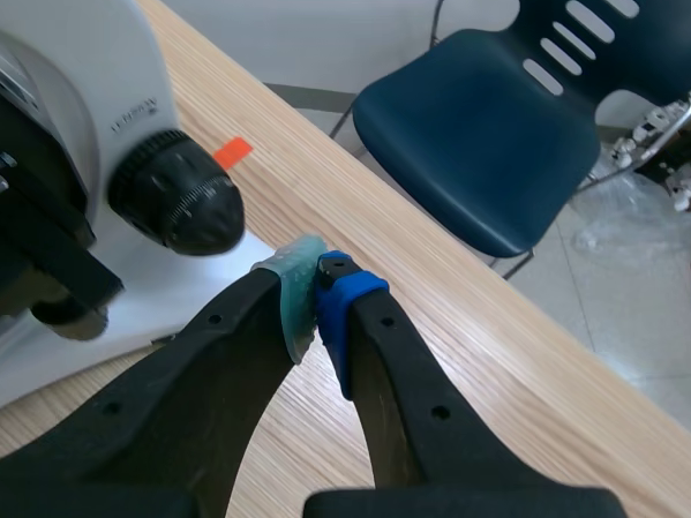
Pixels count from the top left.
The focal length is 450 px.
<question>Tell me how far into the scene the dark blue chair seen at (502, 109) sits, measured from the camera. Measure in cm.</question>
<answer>93.4 cm.</answer>
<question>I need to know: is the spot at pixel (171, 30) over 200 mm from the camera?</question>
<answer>Yes.</answer>
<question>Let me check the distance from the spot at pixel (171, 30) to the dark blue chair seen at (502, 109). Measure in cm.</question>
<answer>71.2 cm.</answer>
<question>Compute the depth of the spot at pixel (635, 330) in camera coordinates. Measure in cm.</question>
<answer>134.8 cm.</answer>
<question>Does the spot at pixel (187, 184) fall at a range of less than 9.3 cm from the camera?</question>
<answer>No.</answer>
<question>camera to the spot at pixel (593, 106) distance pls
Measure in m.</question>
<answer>0.981 m.</answer>
